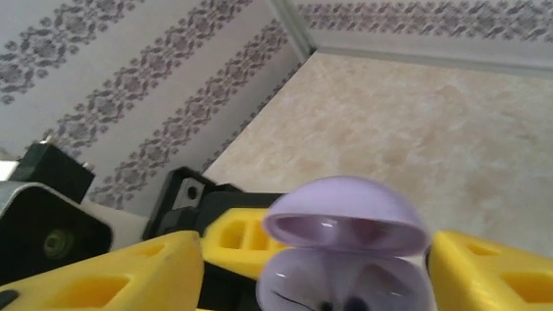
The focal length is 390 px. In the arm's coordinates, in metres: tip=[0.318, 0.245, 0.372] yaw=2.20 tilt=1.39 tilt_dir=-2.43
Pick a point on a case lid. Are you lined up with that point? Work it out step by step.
Case lid: at (349, 213)
Spot straight below the gripper: (346, 286)
Error right in the picture: about 0.008 m
Error up in the picture: about 0.011 m
Picture right, in the arm's axes = (cos(yaw), sin(yaw)) = (cos(2.20), sin(2.20)) = (-0.589, 0.808)
Picture up, in the arm's axes = (-sin(yaw), cos(yaw)) = (-0.808, -0.589)
Move = error right * picture right + error up * picture up = 0.008 * (-0.589, 0.808) + 0.011 * (-0.808, -0.589) = (-0.014, 0.000) m
New position = tip + move = (0.318, 0.245) + (-0.014, 0.000) = (0.304, 0.245) m
Length of the move = sqrt((-0.014)^2 + 0.000^2) = 0.014 m
Lined up (within 0.02 m)? 0.014 < 0.02, so yes
